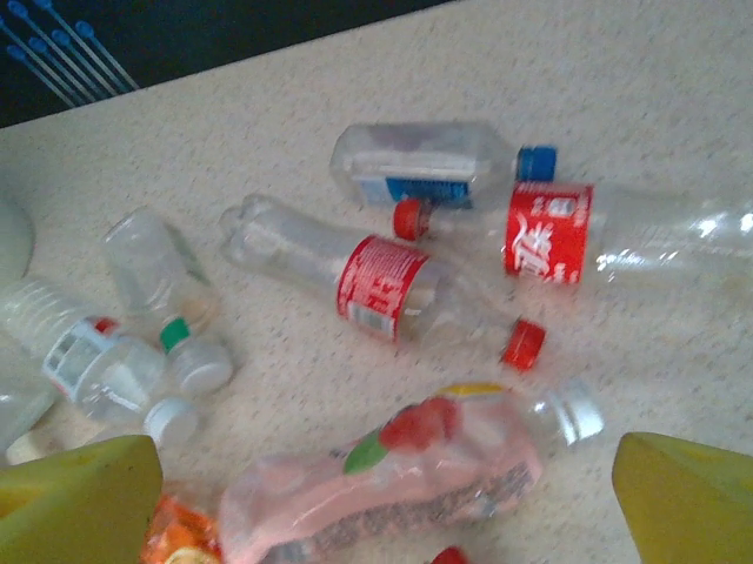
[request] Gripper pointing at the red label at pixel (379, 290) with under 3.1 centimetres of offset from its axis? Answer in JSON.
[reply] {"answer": false}
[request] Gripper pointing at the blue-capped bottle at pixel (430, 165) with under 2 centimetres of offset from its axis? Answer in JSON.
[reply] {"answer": false}
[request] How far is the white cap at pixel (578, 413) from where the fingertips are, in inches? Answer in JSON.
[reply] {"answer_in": 6.7}
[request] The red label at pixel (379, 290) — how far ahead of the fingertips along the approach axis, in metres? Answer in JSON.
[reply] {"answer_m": 0.188}
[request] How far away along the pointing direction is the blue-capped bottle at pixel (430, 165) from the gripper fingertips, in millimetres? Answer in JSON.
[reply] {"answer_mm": 261}
